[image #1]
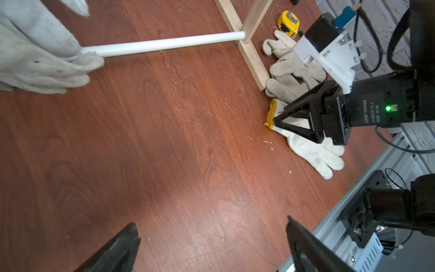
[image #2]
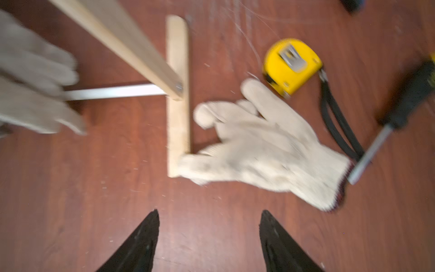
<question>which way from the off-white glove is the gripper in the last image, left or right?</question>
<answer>right</answer>
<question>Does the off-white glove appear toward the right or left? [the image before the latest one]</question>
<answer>left</answer>
